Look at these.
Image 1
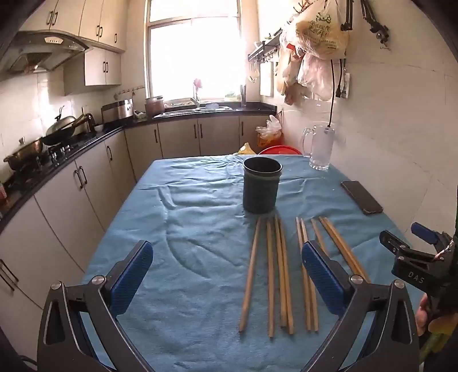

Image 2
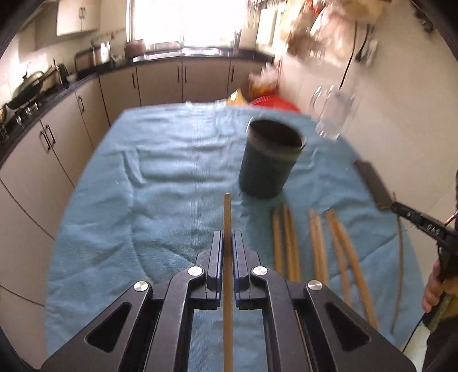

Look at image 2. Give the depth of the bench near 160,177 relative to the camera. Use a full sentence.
Measured from the camera, the bench near 160,177 is 281 mm away.

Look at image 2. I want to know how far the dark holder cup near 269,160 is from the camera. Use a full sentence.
The picture puts the dark holder cup near 269,160 at a depth of 215 mm.

